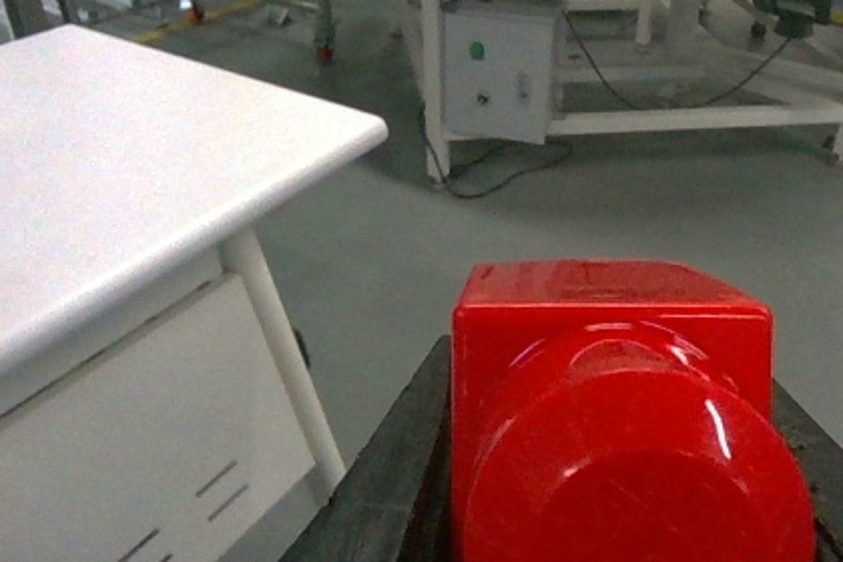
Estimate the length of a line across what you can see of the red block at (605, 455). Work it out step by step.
Real size ≈ 3.0 cm
Opposite edges: (454, 455), (789, 455)
Apparent size = 789 − 454 = 335 px
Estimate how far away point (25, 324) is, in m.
0.499
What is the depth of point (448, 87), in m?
1.928
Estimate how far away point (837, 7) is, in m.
1.938
